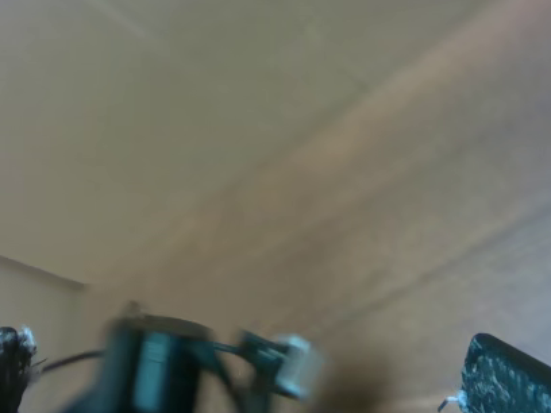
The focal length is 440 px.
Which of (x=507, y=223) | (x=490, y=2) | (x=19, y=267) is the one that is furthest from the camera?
(x=19, y=267)

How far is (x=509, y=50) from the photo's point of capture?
1.459ft

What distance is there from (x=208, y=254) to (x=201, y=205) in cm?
10.0

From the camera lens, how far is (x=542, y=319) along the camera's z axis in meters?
0.332

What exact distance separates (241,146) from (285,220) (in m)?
0.138

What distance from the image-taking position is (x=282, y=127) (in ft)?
2.049

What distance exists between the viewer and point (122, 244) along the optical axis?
2.877 feet

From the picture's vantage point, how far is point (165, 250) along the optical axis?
83.3 centimetres

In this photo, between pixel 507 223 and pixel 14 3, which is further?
pixel 14 3

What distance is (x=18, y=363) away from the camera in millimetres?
91

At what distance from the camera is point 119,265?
93.9 cm

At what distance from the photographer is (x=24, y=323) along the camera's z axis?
3.174 feet

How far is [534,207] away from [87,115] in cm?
54.7

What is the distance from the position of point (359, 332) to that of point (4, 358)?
0.394 meters

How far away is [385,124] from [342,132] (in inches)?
2.68

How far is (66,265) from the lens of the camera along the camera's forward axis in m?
0.941

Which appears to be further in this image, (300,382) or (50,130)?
(50,130)

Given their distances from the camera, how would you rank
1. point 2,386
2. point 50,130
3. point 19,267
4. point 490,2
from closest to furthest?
point 2,386, point 490,2, point 50,130, point 19,267

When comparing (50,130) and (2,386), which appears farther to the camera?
(50,130)

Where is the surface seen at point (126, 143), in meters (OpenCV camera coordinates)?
(-0.226, -0.095, 0.650)

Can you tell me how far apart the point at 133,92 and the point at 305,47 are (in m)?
0.235

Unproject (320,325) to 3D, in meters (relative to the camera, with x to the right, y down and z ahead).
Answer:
(0.048, 0.129, 0.481)

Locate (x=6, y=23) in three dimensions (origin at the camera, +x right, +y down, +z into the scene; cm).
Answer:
(-31.5, -21.4, 48.7)
